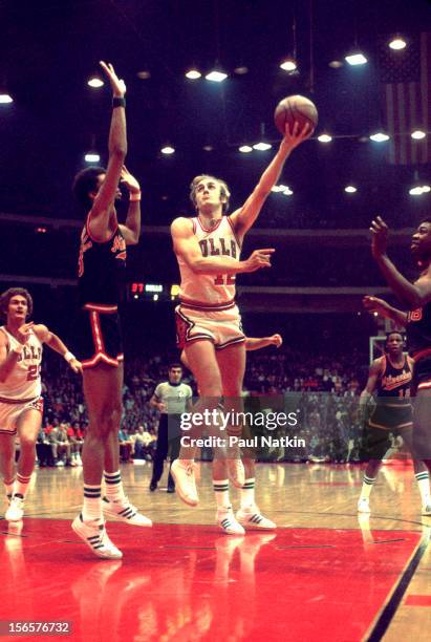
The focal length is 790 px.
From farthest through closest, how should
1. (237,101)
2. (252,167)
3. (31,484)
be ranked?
(252,167) > (237,101) > (31,484)

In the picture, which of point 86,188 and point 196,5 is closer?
point 86,188

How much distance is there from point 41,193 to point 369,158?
1196 cm

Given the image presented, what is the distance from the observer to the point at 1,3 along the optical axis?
11867 mm

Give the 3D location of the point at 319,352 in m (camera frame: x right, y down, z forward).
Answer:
(4.51, 1.39, 34.22)

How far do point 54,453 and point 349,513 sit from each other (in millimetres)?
12524

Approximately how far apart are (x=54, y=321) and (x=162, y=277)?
4666mm

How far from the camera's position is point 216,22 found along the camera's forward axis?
1310 centimetres

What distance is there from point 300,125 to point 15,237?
26.3 metres

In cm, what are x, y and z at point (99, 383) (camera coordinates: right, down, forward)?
(-70, 38, 476)

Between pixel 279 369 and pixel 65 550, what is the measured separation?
92.9 ft

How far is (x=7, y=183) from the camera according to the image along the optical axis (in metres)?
26.6

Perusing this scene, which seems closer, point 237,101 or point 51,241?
point 237,101

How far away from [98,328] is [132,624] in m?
2.13

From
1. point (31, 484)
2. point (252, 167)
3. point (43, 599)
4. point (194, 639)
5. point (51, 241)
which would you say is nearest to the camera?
point (194, 639)

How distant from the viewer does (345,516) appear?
7.53 metres

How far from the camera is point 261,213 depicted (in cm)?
3195

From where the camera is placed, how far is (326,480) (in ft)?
43.7

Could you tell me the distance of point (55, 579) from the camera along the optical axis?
13.0 feet

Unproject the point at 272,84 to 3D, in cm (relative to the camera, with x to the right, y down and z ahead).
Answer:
(109, -455, 1516)

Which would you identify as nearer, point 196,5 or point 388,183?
point 196,5

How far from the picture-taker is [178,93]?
17.1m

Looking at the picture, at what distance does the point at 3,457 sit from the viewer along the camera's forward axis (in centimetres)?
723
